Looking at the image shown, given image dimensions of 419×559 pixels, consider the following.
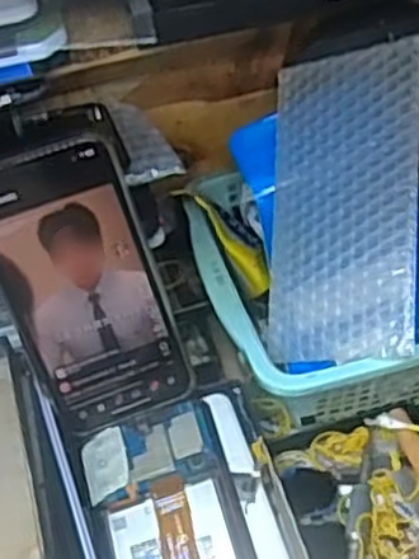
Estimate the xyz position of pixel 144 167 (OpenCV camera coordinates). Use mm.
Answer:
(-32, -56, 465)

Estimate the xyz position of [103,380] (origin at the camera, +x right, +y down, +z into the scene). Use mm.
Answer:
(-56, 54, 478)

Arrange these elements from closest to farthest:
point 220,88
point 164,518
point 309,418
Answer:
1. point 164,518
2. point 309,418
3. point 220,88

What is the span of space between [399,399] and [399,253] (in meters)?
0.093

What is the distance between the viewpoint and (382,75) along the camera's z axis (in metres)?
0.471

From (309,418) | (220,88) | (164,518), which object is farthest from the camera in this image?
(220,88)

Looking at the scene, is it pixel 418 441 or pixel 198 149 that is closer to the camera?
pixel 418 441

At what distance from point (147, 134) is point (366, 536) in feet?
0.794

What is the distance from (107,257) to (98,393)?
0.076 m

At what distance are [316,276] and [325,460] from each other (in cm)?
10.3

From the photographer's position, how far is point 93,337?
1.537ft

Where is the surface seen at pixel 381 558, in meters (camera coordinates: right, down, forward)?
(0.087, 0.142, 0.432)

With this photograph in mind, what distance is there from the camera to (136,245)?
0.456 meters

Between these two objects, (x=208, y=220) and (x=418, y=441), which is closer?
(x=418, y=441)

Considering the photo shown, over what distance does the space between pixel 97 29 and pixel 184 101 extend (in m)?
0.093

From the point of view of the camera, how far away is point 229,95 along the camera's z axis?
0.543m

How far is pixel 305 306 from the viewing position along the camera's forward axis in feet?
1.553

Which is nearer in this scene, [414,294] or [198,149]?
[414,294]

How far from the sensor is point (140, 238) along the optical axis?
45.8 centimetres

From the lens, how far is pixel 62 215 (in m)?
0.446

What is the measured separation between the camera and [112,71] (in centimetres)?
51.7

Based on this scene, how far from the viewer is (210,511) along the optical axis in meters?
0.432

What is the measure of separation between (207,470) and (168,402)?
0.172 feet
